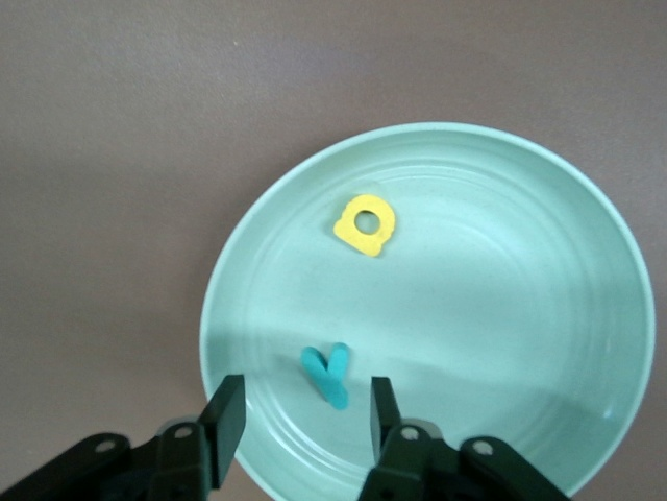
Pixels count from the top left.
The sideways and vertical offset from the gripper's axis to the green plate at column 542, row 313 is 11.0 cm to the right and 2.7 cm up.
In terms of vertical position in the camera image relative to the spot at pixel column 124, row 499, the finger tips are further up.
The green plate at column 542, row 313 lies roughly 11.7 cm from the fingertips.
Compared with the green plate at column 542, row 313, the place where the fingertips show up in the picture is lower.
